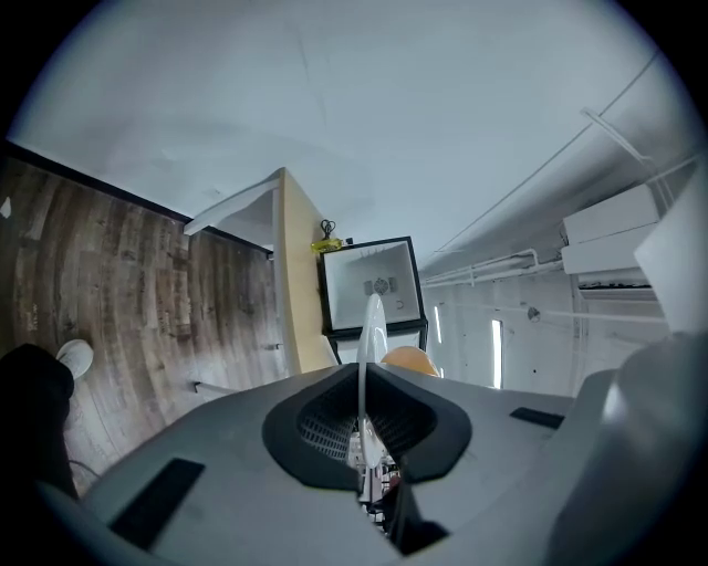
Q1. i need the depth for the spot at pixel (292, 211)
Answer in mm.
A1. The z-distance from the camera to the spot at pixel (292, 211) is 599 millimeters.

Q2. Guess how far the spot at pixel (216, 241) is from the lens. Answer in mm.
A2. Looking through the camera, the spot at pixel (216, 241) is about 924 millimeters away.

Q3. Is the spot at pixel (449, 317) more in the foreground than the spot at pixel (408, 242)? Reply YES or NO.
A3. NO.

